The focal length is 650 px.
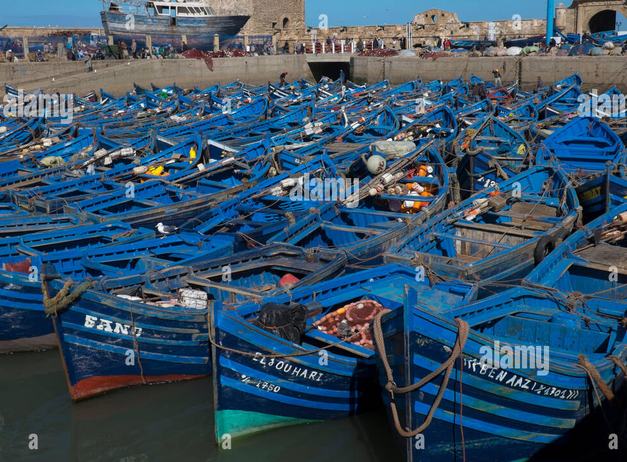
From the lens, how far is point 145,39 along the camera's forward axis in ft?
140

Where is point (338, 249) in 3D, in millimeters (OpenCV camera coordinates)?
(382, 278, 9868)

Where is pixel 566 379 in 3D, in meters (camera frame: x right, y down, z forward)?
(2.38, 1.39, 6.11)

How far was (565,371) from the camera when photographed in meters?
6.09

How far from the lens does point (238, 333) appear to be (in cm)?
688

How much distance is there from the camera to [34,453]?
8.01 metres

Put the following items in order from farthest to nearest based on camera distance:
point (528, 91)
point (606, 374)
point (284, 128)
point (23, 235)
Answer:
1. point (528, 91)
2. point (284, 128)
3. point (23, 235)
4. point (606, 374)

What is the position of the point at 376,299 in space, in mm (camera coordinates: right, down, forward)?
(813, 882, 8456)

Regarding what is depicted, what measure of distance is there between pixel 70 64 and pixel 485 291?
32.2 m

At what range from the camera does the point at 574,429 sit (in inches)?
252

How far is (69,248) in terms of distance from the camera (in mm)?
10855

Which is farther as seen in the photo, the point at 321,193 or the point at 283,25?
the point at 283,25

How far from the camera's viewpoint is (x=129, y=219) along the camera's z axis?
12.2m

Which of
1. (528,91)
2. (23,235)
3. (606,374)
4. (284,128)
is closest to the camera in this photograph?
(606,374)

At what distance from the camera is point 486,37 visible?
4693 centimetres

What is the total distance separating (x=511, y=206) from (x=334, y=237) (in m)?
3.42

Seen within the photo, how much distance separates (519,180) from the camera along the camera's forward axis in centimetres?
1280

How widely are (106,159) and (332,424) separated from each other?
11.7 m

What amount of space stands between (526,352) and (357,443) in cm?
265

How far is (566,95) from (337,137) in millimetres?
10622

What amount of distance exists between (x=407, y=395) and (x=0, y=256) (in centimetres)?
737

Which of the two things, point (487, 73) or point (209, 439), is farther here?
point (487, 73)

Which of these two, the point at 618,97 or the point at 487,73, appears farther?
the point at 487,73
